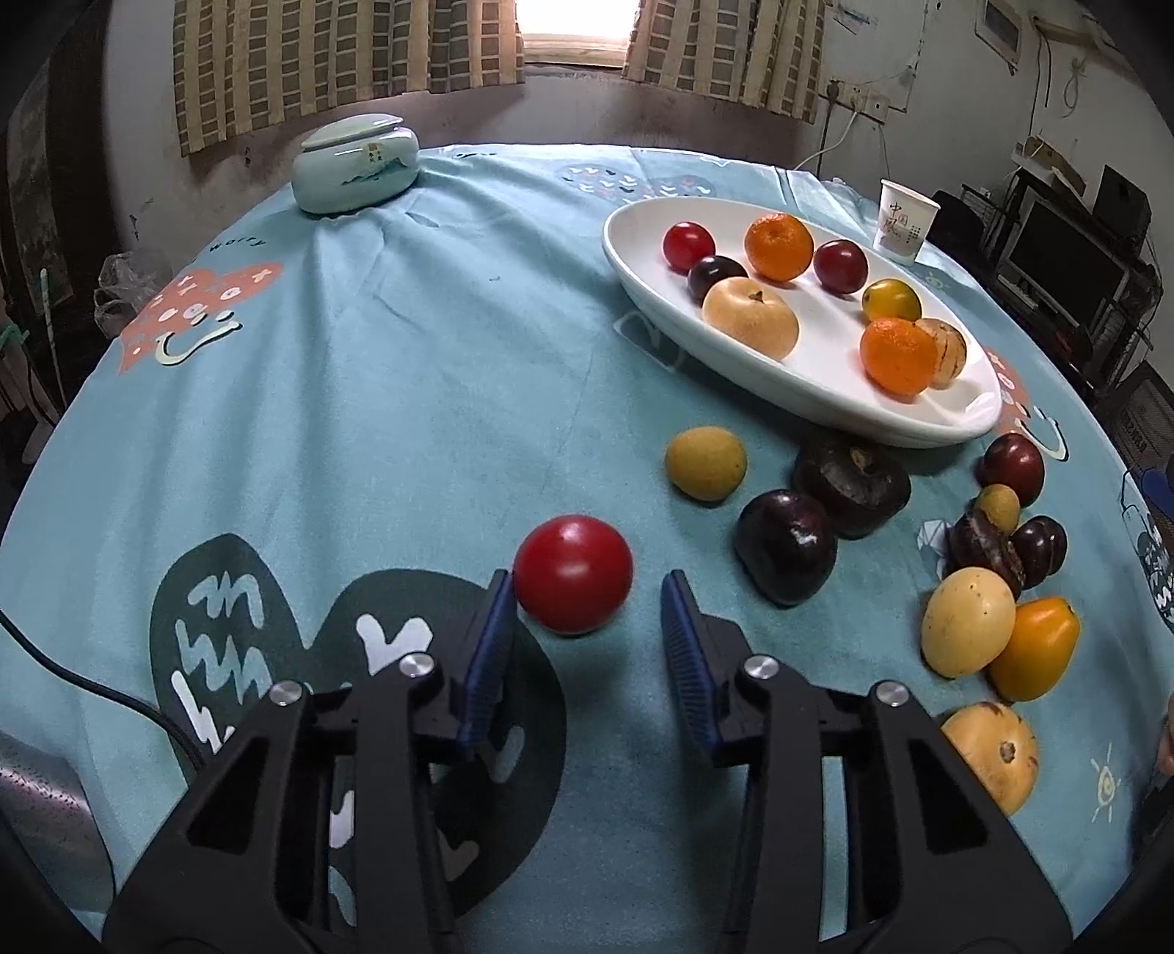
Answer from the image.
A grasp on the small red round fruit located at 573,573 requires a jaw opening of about 3.0 cm.
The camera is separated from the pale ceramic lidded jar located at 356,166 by 30.4 cm.
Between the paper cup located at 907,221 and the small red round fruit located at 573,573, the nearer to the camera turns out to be the small red round fruit.
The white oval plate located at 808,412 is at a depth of 15.7 cm.
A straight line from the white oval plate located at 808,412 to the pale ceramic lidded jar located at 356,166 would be 41.4 cm long.
